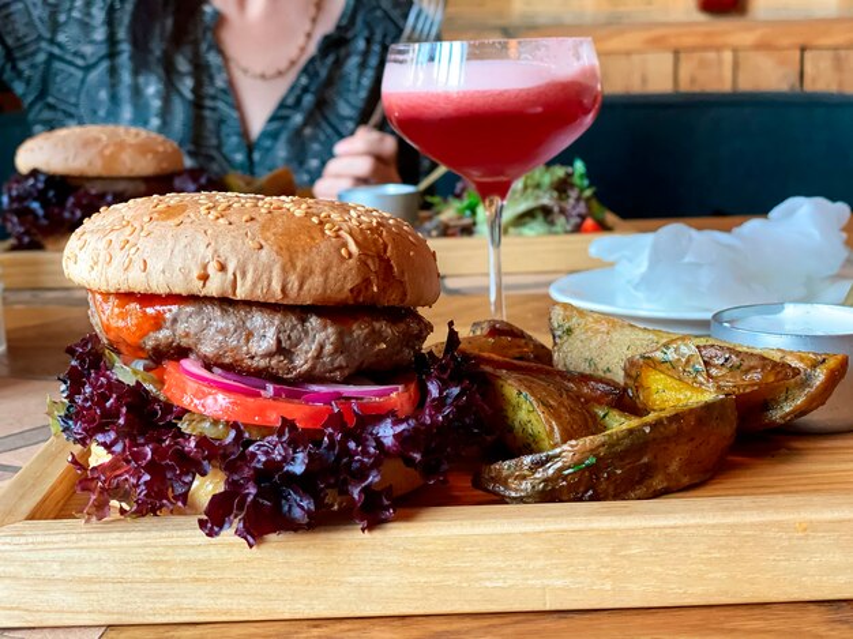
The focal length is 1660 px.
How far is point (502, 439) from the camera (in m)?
0.55
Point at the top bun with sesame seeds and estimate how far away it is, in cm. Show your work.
Location: (254, 251)
Opposite edges: (68, 243), (433, 262)
Apparent size = √((433 - 68)² + (262 - 243)²) = 365 px
Real size ≈ 11.4 cm
Depth = focal length · real size / apparent size = 1660 · 11.4 / 365 = 51.8 cm
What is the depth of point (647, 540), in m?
0.47
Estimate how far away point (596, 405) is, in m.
0.56
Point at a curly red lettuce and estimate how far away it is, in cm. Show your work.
Location: (269, 461)
Opposite edges: (72, 457), (485, 440)
Apparent size = √((485 - 72)² + (457 - 440)²) = 413 px
Real size ≈ 12.4 cm
Depth = focal length · real size / apparent size = 1660 · 12.4 / 413 = 49.8 cm
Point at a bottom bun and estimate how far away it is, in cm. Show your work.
Location: (217, 482)
Opposite edges: (89, 463), (421, 482)
Apparent size = √((421 - 89)² + (482 - 463)²) = 333 px
Real size ≈ 10.2 cm
Depth = focal length · real size / apparent size = 1660 · 10.2 / 333 = 50.8 cm
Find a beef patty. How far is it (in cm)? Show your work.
Location: (286, 337)
Opposite edges: (96, 329), (423, 342)
Apparent size = √((423 - 96)² + (342 - 329)²) = 327 px
Real size ≈ 10.3 cm
Depth = focal length · real size / apparent size = 1660 · 10.3 / 327 = 52.3 cm
